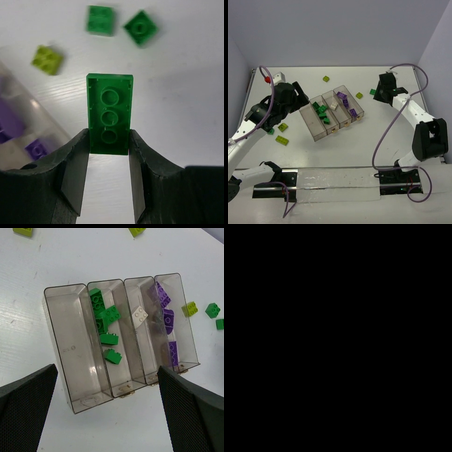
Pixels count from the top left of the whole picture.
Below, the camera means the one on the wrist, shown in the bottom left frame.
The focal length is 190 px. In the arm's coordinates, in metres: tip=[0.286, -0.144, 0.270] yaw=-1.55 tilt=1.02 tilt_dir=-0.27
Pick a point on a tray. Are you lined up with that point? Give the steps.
Tray: pixel (68, 354)
Spot straight below the gripper: (58, 362)
Offset right in the picture ≈ 0.021 m
Offset up in the picture ≈ 0.017 m
Picture right, in the arm's axes = (cos(yaw), sin(yaw)) = (cos(-1.55), sin(-1.55)) = (0.021, -1.000)
Picture up, in the arm's axes = (-sin(yaw), cos(yaw)) = (1.000, 0.021)
Move = offset right × picture right + offset up × picture up = 0.021 × (0.021, -1.000) + 0.017 × (1.000, 0.021) = (0.017, -0.021) m
Target = tip + move = (0.286, -0.144) + (0.017, -0.021) = (0.303, -0.165) m
Distance to move = √(0.017² + (-0.021)²) = 0.027 m
Lined up (within 0.02 m)? 0.027 ≥ 0.02, so no
